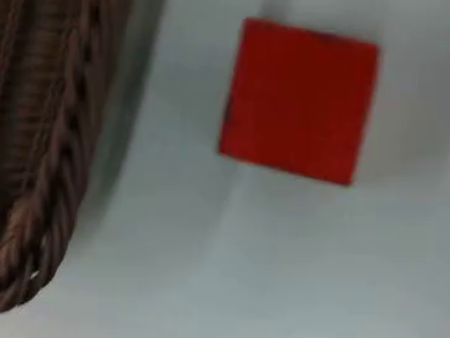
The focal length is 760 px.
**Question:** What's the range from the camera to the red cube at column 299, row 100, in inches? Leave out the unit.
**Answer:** 10.2

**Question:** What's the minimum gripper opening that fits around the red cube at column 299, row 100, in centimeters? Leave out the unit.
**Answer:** 4.8

